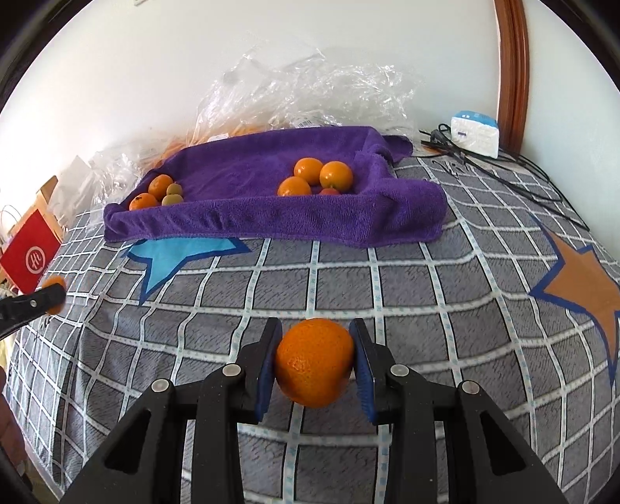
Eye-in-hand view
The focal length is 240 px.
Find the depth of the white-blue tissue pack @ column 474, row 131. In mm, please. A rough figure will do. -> 292 millimetres
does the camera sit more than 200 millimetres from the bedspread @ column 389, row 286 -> No
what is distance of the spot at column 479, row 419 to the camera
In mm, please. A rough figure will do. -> 44 millimetres
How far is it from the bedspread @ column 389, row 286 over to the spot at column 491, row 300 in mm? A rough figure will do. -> 71 millimetres
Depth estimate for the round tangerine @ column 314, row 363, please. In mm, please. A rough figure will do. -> 84 millimetres
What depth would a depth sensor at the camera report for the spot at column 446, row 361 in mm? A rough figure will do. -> 107 millimetres
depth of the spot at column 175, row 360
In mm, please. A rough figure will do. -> 128 millimetres
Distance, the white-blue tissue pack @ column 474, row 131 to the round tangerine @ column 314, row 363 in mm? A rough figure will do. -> 418 millimetres
